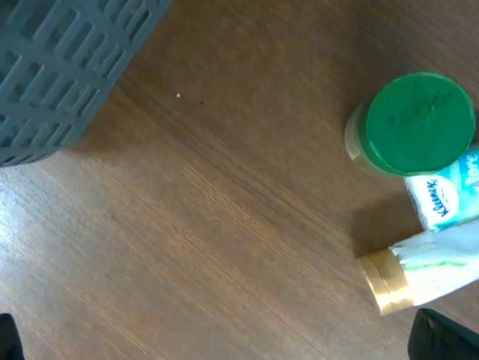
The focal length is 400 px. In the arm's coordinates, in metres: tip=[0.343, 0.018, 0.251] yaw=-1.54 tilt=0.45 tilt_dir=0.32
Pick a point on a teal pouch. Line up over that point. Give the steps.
Teal pouch: at (478, 186)
Going straight down, the gripper lands at: (257, 225)
Gap right in the image ~ 0.168 m
Gap up in the image ~ 0.037 m
Image right, in the arm's axes = (cos(yaw), sin(yaw)) = (cos(-1.54), sin(-1.54)) = (0.031, -1.000)
Image up, in the arm's axes = (-sin(yaw), cos(yaw)) = (1.000, 0.031)
Move = gap right * image right + gap up * image up = 0.168 * (0.031, -1.000) + 0.037 * (1.000, 0.031) = (0.042, -0.167) m
Goal = tip + move = (0.343, 0.018) + (0.042, -0.167) = (0.385, -0.149) m
Length of the move = sqrt(0.042**2 + (-0.167)**2) = 0.172 m
Lined up before the move (within 0.02 m)? 0.172 >= 0.02, so no
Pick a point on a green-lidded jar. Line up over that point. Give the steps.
Green-lidded jar: at (410, 129)
Going straight down, the gripper lands at: (257, 225)
Gap right in the image ~ 0.100 m
Gap up in the image ~ 0.072 m
Image right, in the arm's axes = (cos(yaw), sin(yaw)) = (cos(-1.54), sin(-1.54)) = (0.031, -1.000)
Image up, in the arm's axes = (-sin(yaw), cos(yaw)) = (1.000, 0.031)
Move = gap right * image right + gap up * image up = 0.100 * (0.031, -1.000) + 0.072 * (1.000, 0.031) = (0.075, -0.098) m
Goal = tip + move = (0.343, 0.018) + (0.075, -0.098) = (0.418, -0.080) m
Length of the move = sqrt(0.075**2 + (-0.098)**2) = 0.123 m
Lined up before the move (within 0.02 m)? 0.123 >= 0.02, so no
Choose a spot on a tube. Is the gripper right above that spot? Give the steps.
Tube: at (429, 265)
Going straight down, the gripper lands at: (257, 225)
Gap right in the image ~ 0.129 m
Gap up in the image ~ -0.022 m
Image right, in the arm's axes = (cos(yaw), sin(yaw)) = (cos(-1.54), sin(-1.54)) = (0.031, -1.000)
Image up, in the arm's axes = (-sin(yaw), cos(yaw)) = (1.000, 0.031)
Move = gap right * image right + gap up * image up = 0.129 * (0.031, -1.000) + (-0.022) * (1.000, 0.031) = (-0.018, -0.130) m
Goal = tip + move = (0.343, 0.018) + (-0.018, -0.130) = (0.325, -0.112) m
Length of the move = sqrt((-0.018)**2 + (-0.130)**2) = 0.131 m
Lined up (within 0.02 m)? 0.131 >= 0.02, so no
